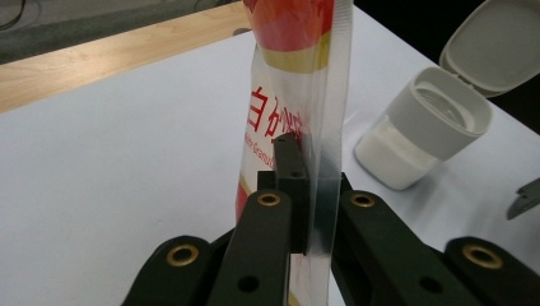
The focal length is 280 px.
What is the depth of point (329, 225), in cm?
7.3
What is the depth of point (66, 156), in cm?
22.4
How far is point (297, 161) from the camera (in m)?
0.09
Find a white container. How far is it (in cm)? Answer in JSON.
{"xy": [436, 117], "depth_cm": 22.3}
